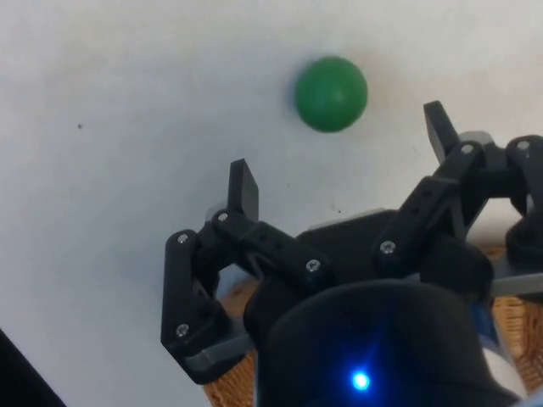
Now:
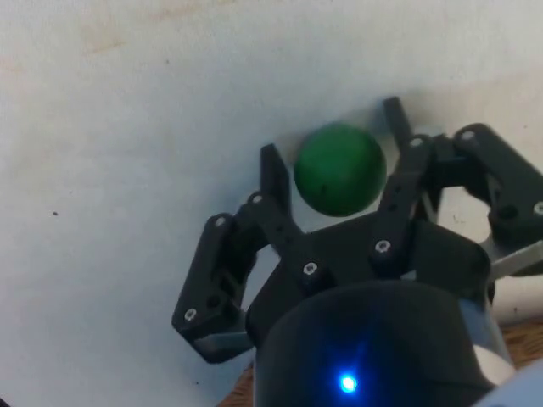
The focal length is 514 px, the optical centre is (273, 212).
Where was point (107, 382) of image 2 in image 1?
[96, 300]
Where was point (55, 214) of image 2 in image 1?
[80, 127]
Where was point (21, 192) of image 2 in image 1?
[52, 101]
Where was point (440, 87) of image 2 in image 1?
[415, 35]
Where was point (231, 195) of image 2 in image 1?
[236, 119]
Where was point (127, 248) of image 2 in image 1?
[138, 163]
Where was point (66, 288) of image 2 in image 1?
[76, 200]
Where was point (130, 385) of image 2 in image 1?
[117, 304]
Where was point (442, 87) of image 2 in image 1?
[416, 36]
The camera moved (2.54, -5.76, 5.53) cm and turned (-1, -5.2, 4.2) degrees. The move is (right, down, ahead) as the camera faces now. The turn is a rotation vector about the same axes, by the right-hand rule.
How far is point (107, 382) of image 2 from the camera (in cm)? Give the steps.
Same point in image 1: (96, 300)
Lens distortion: small
With the camera's turn undone = (96, 300) rotated by (1, 5.2, -4.2) degrees = (153, 299)
Parallax in y = 299 - 382 = -83 px
Pixels from centre = 299 - 212 = 87 px
Depth = (focal length * move down - pixels from centre * move ahead) / parallax = (514 * (-5.76) - 87 * 5.53) / (-83) = (-2960.64 - 481.11) / (-83) = -3441.75 / (-83) = 41.5 cm
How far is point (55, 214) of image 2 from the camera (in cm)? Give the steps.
Same point in image 1: (80, 127)
Lens distortion: small
With the camera's turn undone = (80, 127) rotated by (1, 5.2, -4.2) degrees = (125, 133)
Parallax in y = 133 - 214 = -81 px
Pixels from centre = 133 - 212 = -79 px
Depth = (focal length * move down - pixels from centre * move ahead) / parallax = (514 * (-5.76) - (-79) * 5.53) / (-81) = (-2960.64 - (-436.87)) / (-81) = -2523.77 / (-81) = 31.2 cm
